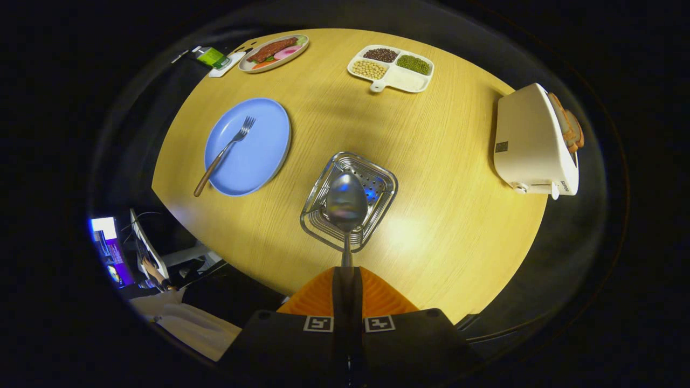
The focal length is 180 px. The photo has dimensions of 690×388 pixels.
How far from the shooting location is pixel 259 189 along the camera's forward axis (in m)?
0.28

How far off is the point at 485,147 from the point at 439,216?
17.9 cm

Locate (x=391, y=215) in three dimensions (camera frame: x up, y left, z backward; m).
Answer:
(-0.025, -0.063, -0.261)

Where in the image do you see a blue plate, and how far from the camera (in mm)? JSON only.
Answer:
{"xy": [264, 156], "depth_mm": 278}

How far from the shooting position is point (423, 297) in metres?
0.26

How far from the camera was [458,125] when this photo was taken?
24.6cm

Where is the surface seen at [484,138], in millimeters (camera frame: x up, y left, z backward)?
(136, -255, -240)

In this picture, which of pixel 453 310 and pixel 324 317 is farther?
pixel 453 310

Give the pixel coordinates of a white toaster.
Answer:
[531,143]

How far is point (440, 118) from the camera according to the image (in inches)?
9.83

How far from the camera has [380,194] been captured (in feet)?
0.84

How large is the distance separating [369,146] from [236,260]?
0.36 m

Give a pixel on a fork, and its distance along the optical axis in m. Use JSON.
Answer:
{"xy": [215, 164], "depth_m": 0.263}

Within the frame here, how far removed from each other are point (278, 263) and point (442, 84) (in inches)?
20.28

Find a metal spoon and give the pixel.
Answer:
(346, 204)

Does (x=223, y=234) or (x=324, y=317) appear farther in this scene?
(x=223, y=234)

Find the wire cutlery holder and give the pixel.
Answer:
(378,208)

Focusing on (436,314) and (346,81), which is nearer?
(436,314)

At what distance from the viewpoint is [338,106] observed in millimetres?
268

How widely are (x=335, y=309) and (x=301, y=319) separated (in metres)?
0.02

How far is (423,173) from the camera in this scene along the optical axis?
0.26 m

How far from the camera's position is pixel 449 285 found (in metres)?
0.25
